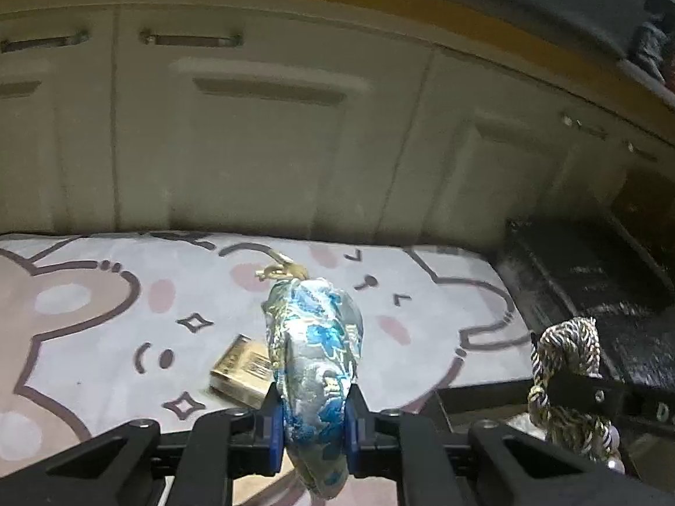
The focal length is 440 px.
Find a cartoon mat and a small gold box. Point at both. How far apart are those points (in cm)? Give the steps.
Cartoon mat: at (84, 334), depth ≈ 39.6 cm
Small gold box: at (241, 371), depth ≈ 37.4 cm
Difference across the image ≈ 17.2 cm
Depth difference = 39.6 - 37.4 = 2.2 cm
Total distance = sqrt(difference across the image^2 + depth difference^2) = sqrt(17.2^2 + 2.2^2) = 17.3 cm
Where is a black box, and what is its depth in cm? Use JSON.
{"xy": [608, 299], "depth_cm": 49.7}
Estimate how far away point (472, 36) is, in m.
0.407
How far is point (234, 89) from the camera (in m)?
0.438
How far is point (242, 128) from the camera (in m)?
0.473
